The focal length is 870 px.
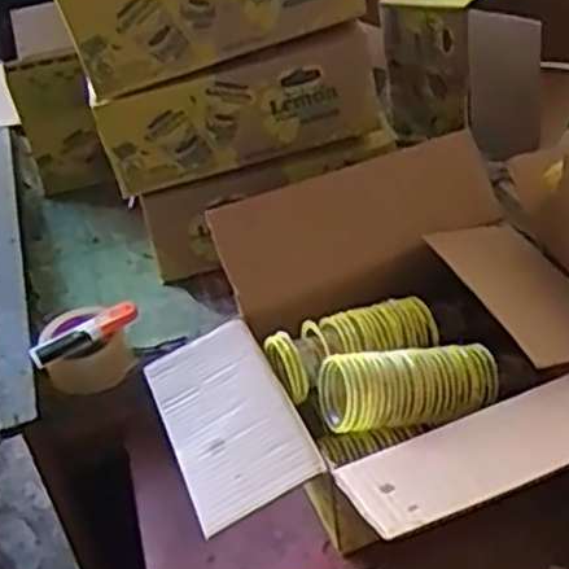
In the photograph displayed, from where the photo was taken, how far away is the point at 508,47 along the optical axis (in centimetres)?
117.3

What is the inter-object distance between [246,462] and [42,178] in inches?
26.81

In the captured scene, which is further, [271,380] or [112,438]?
[112,438]

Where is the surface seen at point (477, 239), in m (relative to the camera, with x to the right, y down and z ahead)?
(0.217, -0.051, 0.963)

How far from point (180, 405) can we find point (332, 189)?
305 millimetres

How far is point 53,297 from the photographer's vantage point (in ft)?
3.708

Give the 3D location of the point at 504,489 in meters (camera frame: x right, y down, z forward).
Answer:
(0.176, 0.164, 0.694)

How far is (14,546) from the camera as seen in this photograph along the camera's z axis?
1746 millimetres

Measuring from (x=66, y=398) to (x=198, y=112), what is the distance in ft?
1.191

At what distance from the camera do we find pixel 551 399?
0.802m

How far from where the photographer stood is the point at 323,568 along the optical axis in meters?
0.855

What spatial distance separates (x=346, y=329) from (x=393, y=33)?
1.817 ft

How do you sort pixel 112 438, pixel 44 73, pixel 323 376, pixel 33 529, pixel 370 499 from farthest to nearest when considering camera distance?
pixel 33 529 → pixel 44 73 → pixel 112 438 → pixel 323 376 → pixel 370 499

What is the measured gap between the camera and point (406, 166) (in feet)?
3.317

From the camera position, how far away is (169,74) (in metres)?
0.983

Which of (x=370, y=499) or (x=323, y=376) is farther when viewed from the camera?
(x=323, y=376)

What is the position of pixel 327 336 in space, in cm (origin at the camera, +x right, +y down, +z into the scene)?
(4.5, 5.4, 90.2)

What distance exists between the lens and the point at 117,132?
103.5cm

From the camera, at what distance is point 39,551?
1720mm

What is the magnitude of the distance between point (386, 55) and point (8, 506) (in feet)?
3.856

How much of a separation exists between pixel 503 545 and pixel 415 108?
656 mm

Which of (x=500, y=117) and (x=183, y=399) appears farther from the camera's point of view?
(x=500, y=117)

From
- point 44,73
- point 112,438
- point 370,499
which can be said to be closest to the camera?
point 370,499
